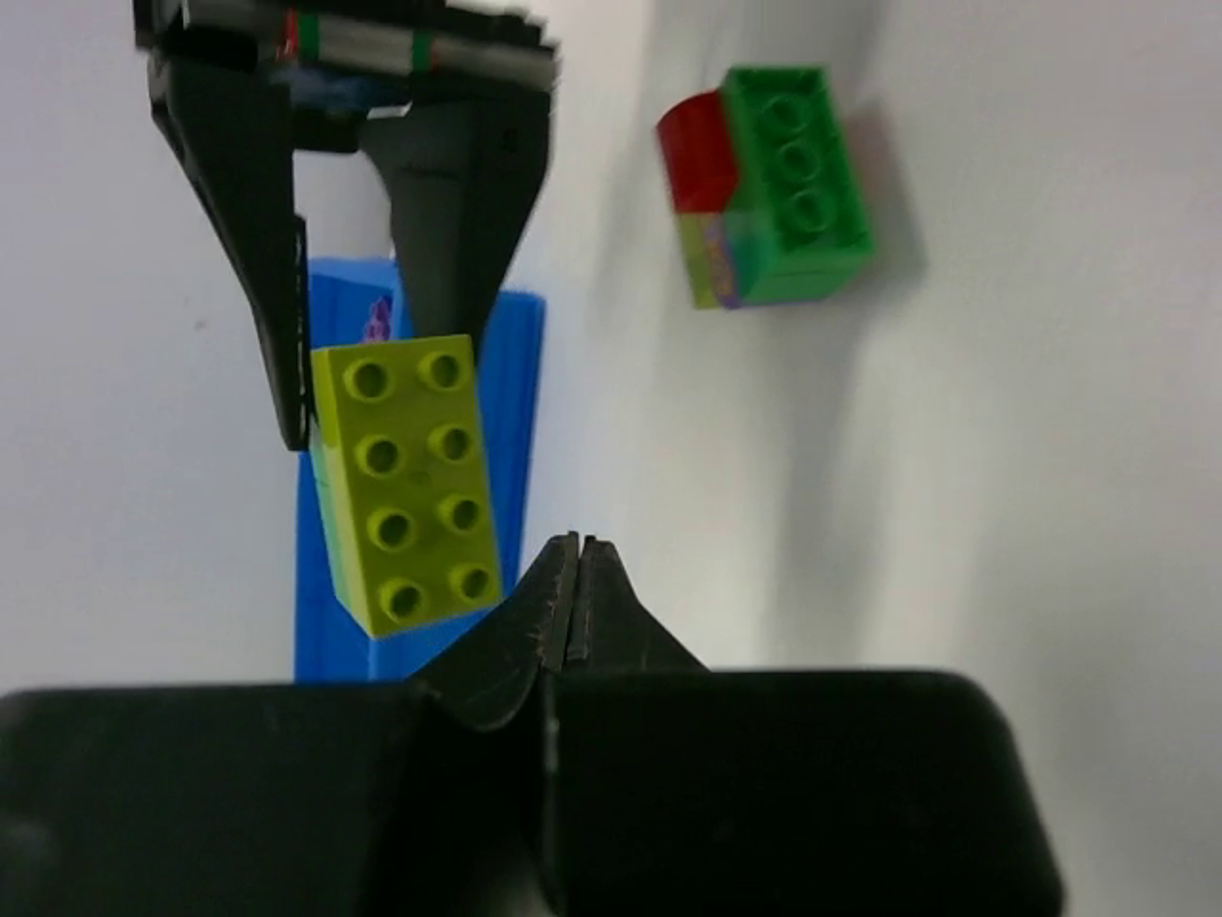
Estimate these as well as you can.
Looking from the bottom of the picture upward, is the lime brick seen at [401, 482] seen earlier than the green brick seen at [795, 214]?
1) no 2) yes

2

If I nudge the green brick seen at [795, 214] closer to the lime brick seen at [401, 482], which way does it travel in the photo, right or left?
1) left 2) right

1

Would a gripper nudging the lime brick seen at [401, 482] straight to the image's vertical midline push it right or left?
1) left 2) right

2

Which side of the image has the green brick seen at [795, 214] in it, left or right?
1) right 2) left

1

